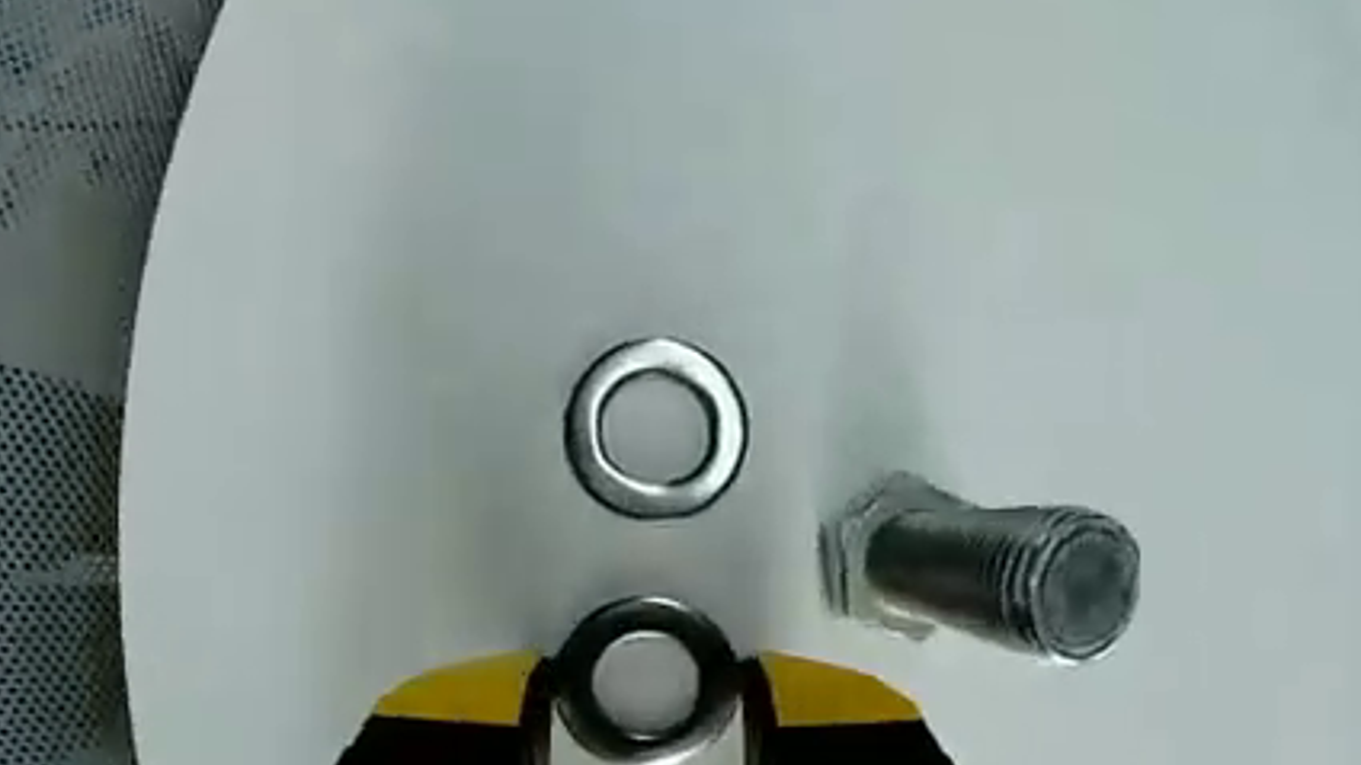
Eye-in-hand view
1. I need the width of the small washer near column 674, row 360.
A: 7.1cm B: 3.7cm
B: 3.7cm
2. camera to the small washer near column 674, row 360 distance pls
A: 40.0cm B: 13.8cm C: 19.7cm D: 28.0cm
B: 13.8cm
